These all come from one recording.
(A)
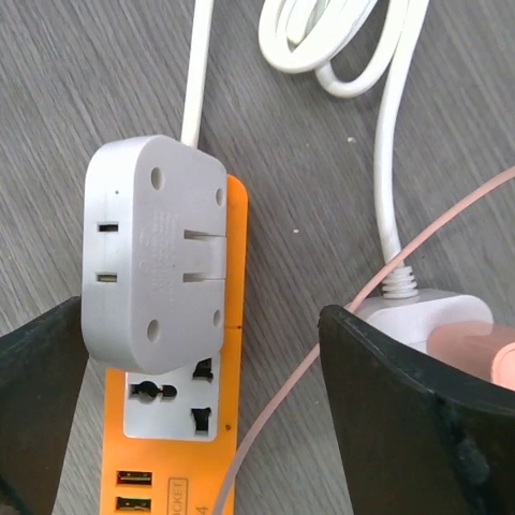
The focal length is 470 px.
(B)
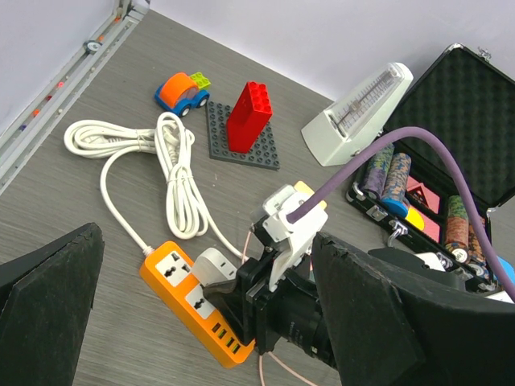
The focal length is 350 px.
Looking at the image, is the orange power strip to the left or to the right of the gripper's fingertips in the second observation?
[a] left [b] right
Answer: a
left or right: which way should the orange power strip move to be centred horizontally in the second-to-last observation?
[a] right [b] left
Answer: a
